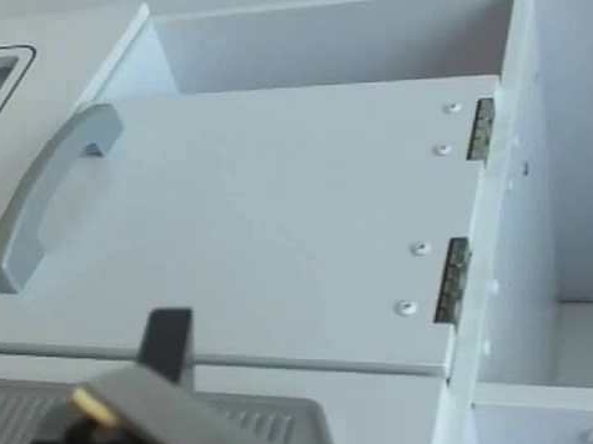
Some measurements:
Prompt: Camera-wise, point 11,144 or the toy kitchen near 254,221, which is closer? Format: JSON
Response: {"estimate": "toy kitchen near 254,221"}

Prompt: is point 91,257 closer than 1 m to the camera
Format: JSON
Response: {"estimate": true}

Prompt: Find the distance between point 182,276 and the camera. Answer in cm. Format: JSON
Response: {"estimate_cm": 40.0}

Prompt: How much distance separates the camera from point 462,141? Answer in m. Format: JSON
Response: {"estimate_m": 0.426}

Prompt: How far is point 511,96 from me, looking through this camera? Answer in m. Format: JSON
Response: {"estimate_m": 0.458}

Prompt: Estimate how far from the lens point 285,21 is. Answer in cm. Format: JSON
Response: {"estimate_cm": 60.6}

